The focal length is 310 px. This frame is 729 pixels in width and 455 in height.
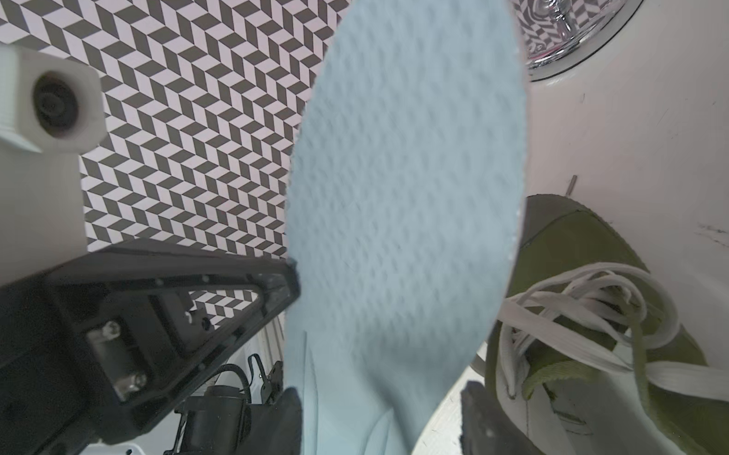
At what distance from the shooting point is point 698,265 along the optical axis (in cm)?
19.4

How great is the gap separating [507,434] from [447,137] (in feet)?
0.206

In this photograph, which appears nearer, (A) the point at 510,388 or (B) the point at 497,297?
(B) the point at 497,297

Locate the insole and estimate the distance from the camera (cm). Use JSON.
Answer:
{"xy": [405, 202], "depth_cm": 8.1}

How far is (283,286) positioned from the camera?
127mm

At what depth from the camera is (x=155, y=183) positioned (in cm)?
45.6

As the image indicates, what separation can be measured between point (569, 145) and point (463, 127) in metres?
0.260

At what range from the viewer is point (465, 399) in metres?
0.083

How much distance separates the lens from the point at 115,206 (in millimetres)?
450

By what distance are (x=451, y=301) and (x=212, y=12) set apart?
477mm

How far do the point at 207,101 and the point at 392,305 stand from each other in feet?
1.506

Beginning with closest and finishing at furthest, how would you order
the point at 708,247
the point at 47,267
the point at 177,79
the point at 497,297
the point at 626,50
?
the point at 497,297, the point at 47,267, the point at 708,247, the point at 626,50, the point at 177,79

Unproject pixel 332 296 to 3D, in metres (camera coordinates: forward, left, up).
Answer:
(0.114, 0.012, -0.023)

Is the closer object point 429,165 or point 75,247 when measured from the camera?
point 429,165

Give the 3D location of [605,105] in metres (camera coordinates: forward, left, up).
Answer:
(0.261, -0.197, 0.094)

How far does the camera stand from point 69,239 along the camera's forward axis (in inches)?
4.51

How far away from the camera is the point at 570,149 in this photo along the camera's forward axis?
0.880ft

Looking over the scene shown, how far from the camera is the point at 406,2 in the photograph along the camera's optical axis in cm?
6.8
